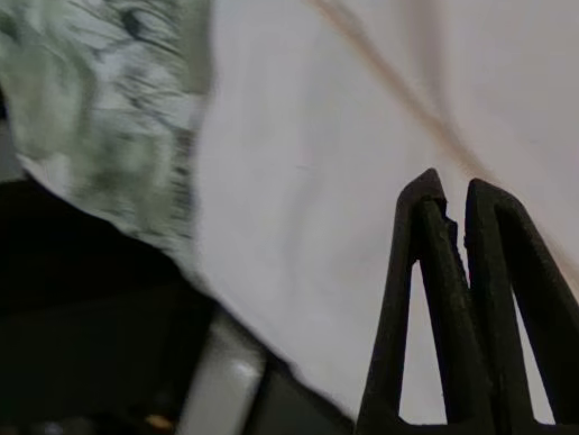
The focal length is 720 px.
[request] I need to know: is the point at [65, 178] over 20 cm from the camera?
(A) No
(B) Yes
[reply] (B) Yes
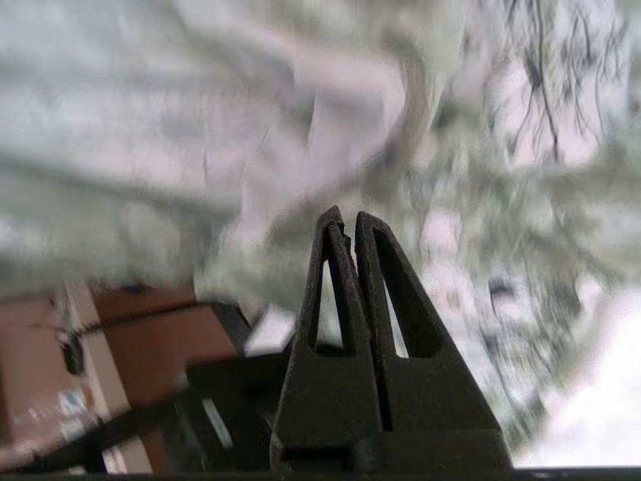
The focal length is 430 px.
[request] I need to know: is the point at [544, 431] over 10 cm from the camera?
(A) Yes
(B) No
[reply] (A) Yes
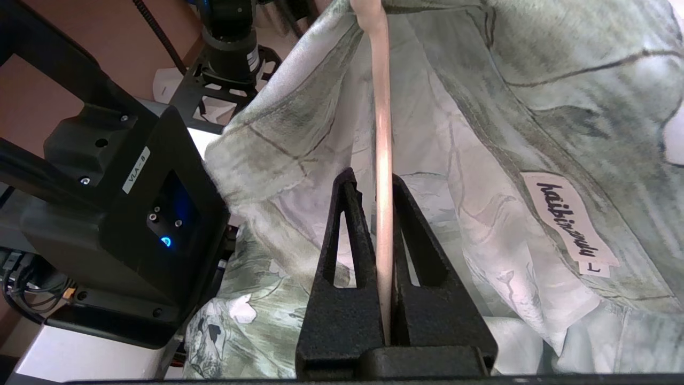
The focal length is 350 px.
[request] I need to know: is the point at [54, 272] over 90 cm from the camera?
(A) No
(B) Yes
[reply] (A) No
